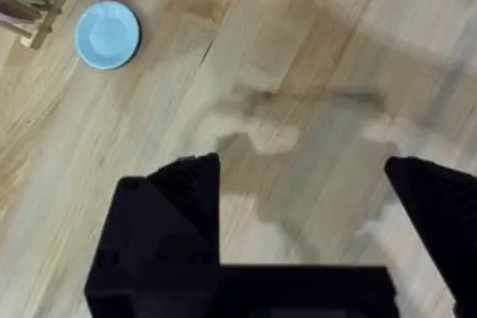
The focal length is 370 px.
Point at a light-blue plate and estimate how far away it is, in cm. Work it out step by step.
Position in the image: (107, 29)
Edges: (107, 1), (107, 69)
Apparent size = 69 - 1 = 68 px
True size: about 7.9 cm
Distance = focal length * true size / apparent size = 370 * 7.9 / 68 = 43.0 cm
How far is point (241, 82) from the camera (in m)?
0.408
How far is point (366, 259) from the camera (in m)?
0.382
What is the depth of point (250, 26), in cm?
40.8
